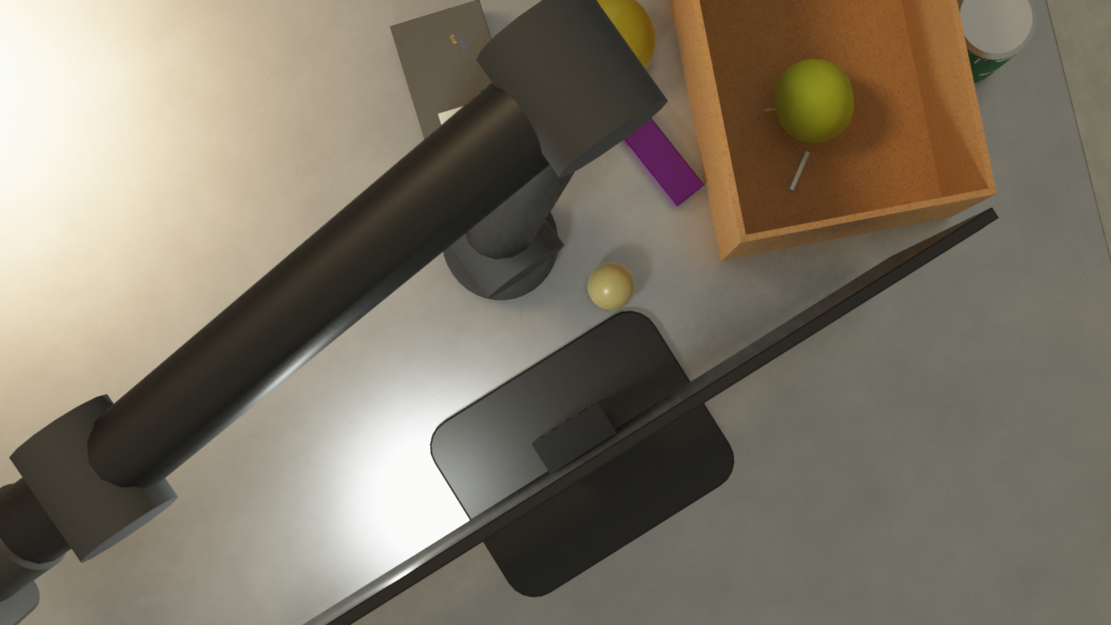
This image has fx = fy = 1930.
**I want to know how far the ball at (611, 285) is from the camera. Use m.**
1.60 metres

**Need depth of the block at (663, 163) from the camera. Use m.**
1.63 metres

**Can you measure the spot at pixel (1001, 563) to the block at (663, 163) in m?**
0.44 metres

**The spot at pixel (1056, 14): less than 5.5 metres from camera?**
yes

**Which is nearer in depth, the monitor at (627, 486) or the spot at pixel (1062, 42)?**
the monitor at (627, 486)

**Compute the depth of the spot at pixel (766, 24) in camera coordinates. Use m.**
1.65 metres

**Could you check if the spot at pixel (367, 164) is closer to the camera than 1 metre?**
no

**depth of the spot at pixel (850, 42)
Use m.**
1.65 metres

